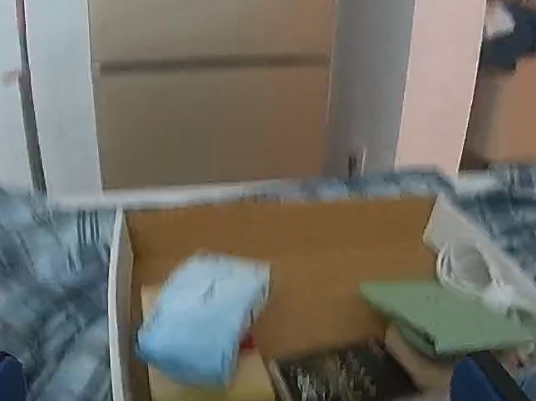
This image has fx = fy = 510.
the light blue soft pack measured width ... 4.4 centimetres
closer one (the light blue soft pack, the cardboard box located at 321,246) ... The light blue soft pack
